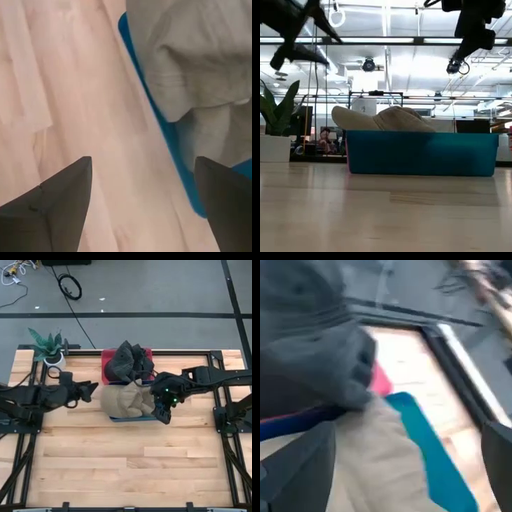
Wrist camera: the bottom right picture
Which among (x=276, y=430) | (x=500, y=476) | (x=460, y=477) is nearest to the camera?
(x=500, y=476)

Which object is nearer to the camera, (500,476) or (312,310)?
(500,476)

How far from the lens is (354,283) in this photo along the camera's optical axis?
274.4cm

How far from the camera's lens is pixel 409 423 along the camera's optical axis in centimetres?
45.6

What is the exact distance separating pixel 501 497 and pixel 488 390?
78.5 centimetres

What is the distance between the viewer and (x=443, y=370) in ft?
2.407

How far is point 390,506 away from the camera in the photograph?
0.253m

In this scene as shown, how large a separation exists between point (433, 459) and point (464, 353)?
525 mm

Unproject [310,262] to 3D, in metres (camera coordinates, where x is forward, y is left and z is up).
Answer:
(0.317, 0.074, 0.122)

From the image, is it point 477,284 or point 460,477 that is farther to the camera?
point 477,284

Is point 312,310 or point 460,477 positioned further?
point 460,477

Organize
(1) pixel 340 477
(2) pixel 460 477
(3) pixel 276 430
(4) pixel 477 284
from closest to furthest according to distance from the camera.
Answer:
(1) pixel 340 477 → (3) pixel 276 430 → (2) pixel 460 477 → (4) pixel 477 284

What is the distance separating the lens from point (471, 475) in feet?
1.872

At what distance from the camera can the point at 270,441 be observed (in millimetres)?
258

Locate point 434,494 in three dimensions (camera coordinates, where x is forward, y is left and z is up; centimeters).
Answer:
(40.7, -6.0, -13.5)

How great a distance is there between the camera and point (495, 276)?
2192 millimetres

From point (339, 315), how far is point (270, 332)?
0.069 meters

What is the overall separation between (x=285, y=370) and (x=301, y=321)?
54mm

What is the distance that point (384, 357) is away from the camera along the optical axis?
0.601 meters

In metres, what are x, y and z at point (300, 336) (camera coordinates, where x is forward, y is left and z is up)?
(0.306, 0.081, 0.047)

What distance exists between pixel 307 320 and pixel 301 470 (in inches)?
10.14

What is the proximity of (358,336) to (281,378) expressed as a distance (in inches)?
3.47

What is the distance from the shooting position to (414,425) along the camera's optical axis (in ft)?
1.494
